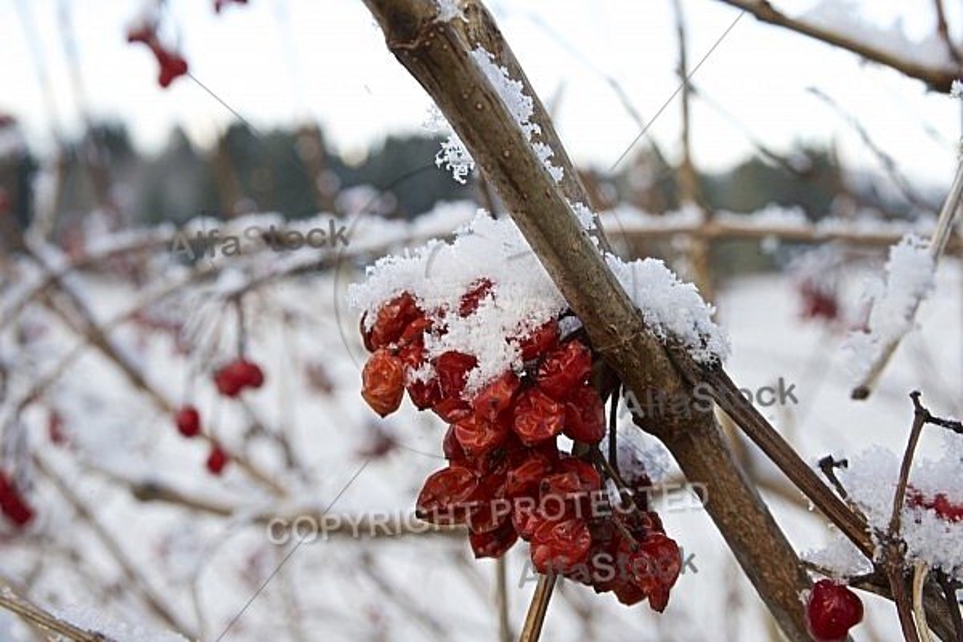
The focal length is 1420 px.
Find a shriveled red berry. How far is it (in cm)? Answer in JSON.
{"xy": [657, 568], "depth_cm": 18.1}
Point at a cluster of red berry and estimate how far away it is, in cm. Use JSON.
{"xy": [519, 453], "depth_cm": 18.2}
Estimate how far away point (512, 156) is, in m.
0.157
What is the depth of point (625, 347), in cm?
17.2
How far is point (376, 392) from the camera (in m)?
0.187
